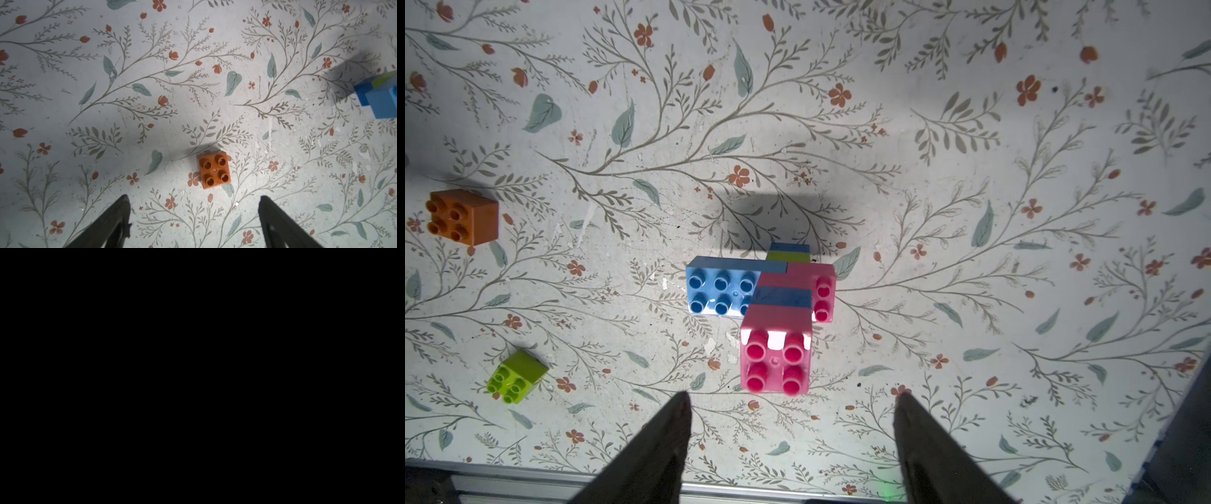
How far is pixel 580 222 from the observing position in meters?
0.231

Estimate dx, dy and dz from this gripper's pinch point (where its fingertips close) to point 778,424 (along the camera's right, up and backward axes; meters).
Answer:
(-0.019, -0.117, -0.191)

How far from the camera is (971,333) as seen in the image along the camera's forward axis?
0.250 m

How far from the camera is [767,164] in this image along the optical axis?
0.214 metres

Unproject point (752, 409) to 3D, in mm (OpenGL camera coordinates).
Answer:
(-44, -151, -282)

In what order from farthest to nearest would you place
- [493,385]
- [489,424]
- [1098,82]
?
[489,424] > [493,385] > [1098,82]

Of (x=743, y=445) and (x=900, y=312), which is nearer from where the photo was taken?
(x=900, y=312)

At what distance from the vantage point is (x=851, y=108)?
0.201 meters

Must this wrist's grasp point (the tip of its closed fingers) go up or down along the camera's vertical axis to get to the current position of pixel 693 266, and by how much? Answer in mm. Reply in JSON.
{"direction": "up", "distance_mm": 39}

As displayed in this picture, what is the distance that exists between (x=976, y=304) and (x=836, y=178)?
0.159m

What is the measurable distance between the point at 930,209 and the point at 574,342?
337 millimetres

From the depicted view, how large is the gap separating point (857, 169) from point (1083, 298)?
22.0cm

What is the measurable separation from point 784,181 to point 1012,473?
1.200 ft

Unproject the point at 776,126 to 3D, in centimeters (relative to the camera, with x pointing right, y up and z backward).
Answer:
(-1.4, 8.2, -20.6)

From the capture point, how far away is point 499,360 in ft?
0.898

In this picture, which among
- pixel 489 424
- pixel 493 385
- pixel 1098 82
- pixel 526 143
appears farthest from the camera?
pixel 489 424

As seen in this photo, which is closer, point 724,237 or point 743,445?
point 724,237

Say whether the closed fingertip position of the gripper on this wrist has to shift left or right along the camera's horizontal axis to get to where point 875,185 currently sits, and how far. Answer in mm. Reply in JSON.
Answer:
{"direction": "right", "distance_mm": 59}

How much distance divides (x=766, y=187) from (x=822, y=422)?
225 millimetres

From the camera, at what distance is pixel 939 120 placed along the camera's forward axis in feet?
0.660

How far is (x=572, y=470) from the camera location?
1.029ft

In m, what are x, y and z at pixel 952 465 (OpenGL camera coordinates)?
(0.035, -0.046, -0.064)

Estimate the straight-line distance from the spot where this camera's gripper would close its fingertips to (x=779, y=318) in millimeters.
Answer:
42

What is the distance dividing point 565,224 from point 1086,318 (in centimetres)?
44.7

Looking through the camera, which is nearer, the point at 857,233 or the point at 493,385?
the point at 857,233

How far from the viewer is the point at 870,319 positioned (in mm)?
249

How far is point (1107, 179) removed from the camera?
209 millimetres
